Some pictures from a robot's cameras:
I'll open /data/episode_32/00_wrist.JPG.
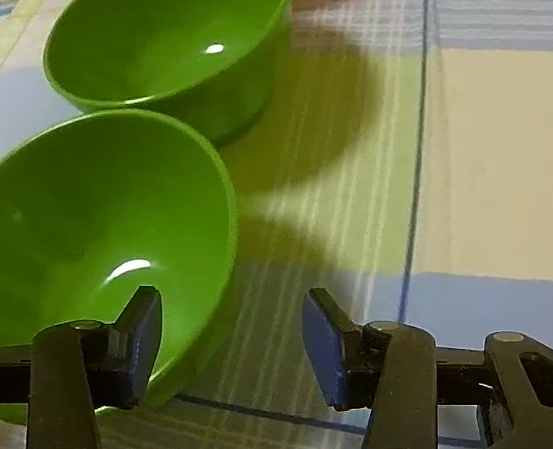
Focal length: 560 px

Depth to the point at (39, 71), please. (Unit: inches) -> About 16.8 inches.
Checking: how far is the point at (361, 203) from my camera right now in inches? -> Roughly 11.4 inches from the viewpoint.
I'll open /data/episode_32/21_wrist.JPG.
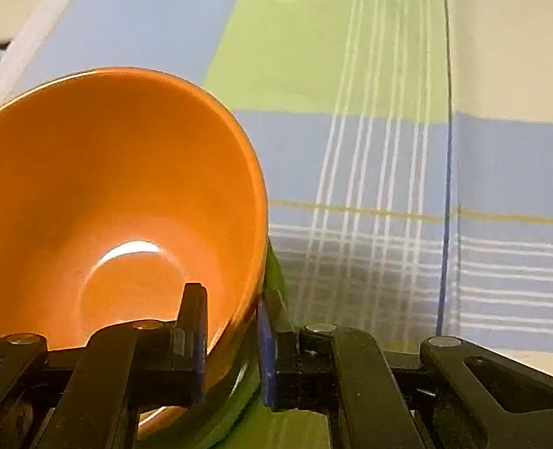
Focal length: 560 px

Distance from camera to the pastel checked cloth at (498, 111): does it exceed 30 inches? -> no
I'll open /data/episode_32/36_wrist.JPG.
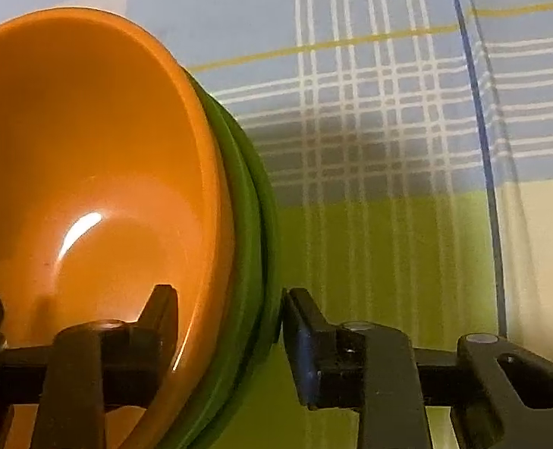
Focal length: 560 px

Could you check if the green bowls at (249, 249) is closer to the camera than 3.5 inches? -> no
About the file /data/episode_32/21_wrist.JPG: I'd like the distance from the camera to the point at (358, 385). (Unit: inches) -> About 3.1 inches from the camera.
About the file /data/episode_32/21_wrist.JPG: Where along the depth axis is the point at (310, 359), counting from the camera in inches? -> Roughly 3.8 inches.
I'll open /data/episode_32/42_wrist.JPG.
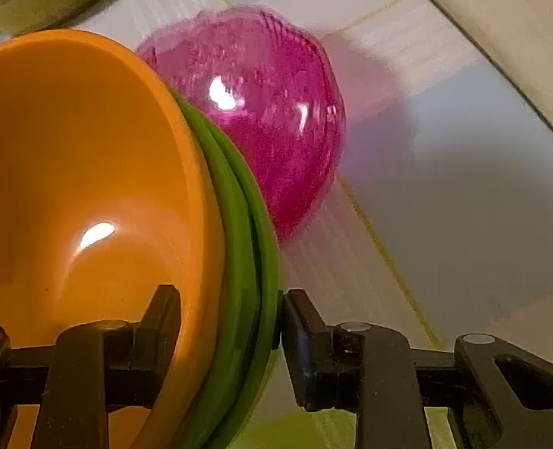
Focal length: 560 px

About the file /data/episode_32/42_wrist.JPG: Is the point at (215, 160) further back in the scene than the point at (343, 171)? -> no
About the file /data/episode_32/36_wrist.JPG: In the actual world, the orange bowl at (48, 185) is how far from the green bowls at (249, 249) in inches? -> Around 3.9 inches, point to point.
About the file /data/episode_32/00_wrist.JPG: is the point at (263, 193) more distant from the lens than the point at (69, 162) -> yes
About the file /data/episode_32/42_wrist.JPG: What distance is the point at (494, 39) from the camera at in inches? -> I'd say 13.2 inches.
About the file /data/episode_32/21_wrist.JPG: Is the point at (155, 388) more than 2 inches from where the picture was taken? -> yes
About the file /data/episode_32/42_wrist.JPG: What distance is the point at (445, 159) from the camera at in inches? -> Roughly 13.1 inches.
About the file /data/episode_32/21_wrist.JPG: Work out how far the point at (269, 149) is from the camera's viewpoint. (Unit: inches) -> Around 14.4 inches.
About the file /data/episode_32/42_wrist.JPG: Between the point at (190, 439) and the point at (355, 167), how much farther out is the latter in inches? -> The point at (355, 167) is farther by 9.6 inches.
